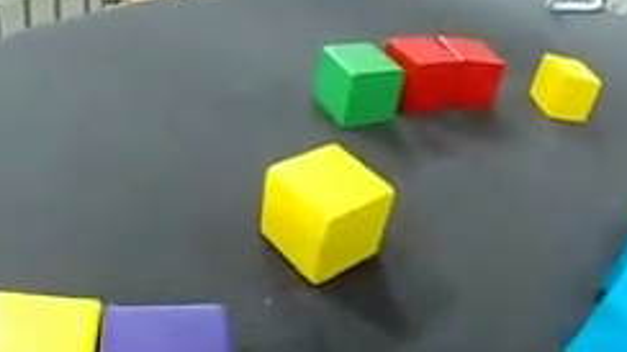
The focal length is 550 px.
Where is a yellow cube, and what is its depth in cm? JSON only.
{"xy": [327, 206], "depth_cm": 16.3}
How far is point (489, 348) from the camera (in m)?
0.171
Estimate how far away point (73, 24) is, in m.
0.304
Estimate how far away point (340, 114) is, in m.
0.254
